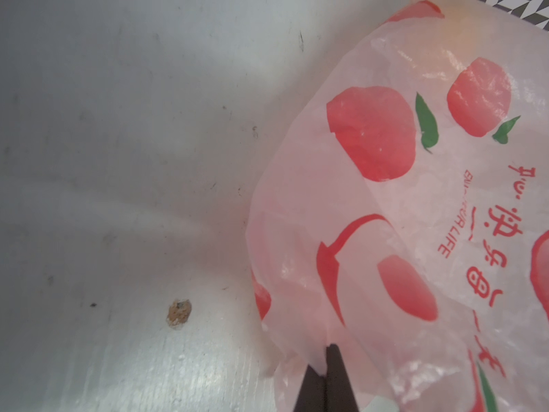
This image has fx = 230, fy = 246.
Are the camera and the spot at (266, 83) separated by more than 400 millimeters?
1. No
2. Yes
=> 1
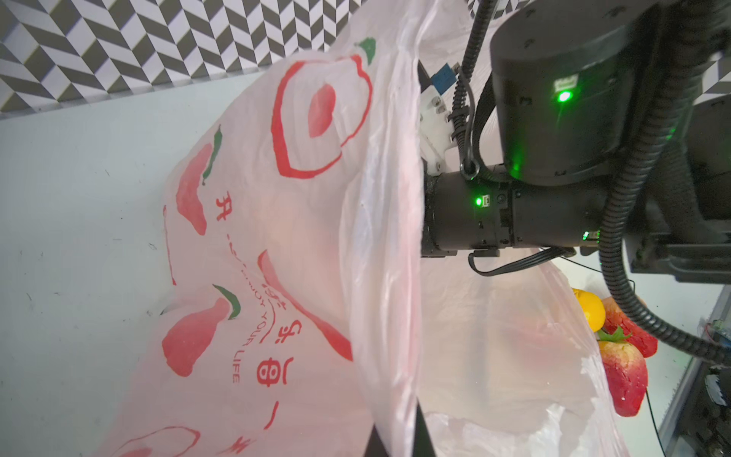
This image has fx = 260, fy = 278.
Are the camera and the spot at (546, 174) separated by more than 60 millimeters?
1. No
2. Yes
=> 2
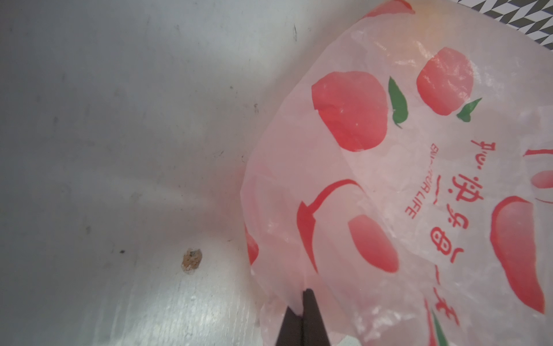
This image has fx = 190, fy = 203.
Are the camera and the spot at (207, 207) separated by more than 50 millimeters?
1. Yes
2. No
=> 1
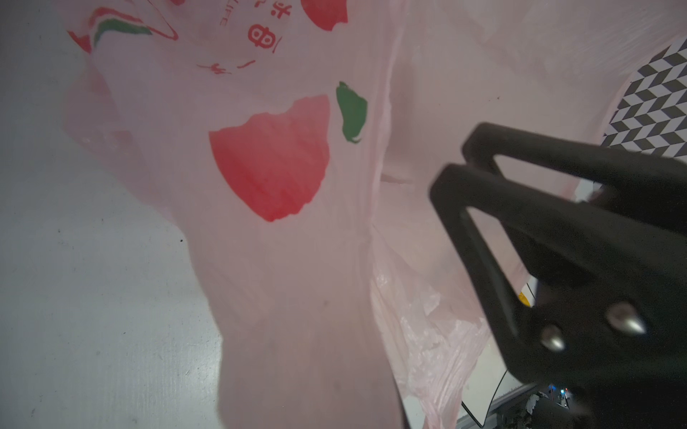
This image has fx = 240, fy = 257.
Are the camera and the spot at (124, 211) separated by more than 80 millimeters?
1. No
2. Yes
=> 2
